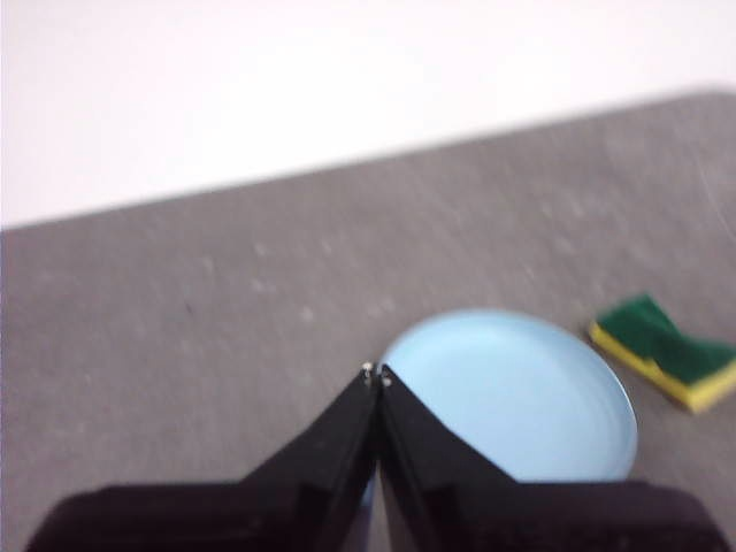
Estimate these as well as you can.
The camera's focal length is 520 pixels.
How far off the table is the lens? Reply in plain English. The camera is at 0.357 m.
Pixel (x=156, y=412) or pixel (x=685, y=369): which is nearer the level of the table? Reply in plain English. It's pixel (x=156, y=412).
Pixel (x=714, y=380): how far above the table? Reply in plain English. It's 0.029 m up.
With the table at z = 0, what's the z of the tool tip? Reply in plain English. The drop is 0.256 m.
